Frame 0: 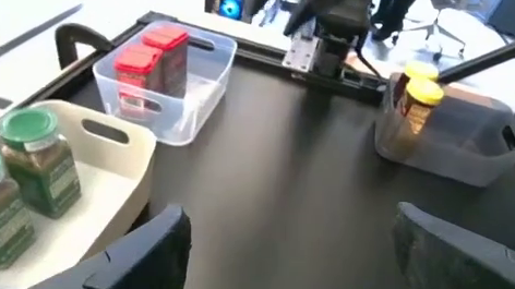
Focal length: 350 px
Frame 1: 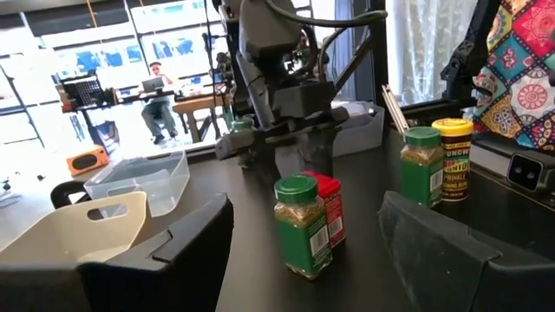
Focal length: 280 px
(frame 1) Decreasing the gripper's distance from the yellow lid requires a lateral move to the right.
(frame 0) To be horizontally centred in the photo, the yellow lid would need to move left.
